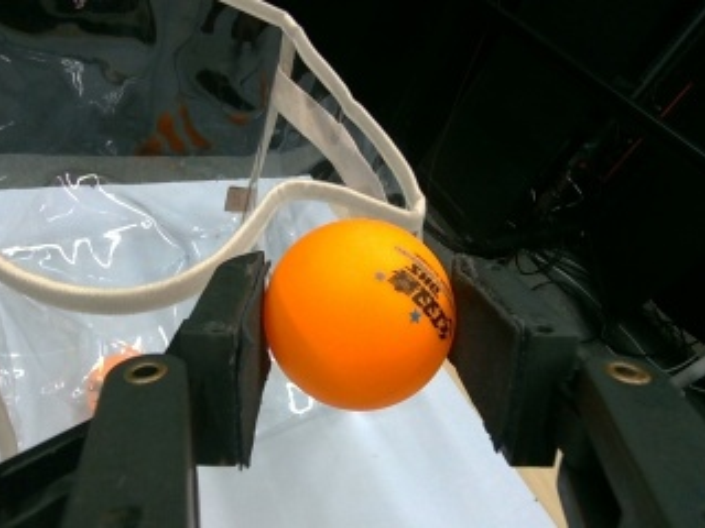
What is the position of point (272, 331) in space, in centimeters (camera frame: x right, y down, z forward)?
(-1.6, 1.3, 9.3)

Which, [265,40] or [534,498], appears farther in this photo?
[534,498]

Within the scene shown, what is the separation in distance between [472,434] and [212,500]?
0.214 meters

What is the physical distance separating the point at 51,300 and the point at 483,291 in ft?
0.366

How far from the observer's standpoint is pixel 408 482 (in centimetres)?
34.7

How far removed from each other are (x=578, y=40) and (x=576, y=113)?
18.5 cm

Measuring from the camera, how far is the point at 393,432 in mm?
371

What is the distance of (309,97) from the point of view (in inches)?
12.83

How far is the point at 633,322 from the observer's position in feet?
5.647

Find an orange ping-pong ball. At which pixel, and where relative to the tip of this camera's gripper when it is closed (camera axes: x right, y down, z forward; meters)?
[360,313], offset (0.001, 0.001, -0.025)

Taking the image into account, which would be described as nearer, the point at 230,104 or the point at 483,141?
the point at 230,104

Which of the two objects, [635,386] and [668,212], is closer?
[635,386]

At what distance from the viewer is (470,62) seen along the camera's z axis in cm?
132.3

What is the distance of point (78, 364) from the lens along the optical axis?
0.316m

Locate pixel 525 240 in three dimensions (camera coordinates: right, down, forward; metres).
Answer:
(0.613, -0.083, 1.755)

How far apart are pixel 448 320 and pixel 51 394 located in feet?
0.991

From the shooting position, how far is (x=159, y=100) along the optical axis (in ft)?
1.216

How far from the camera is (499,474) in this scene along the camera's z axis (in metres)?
0.380
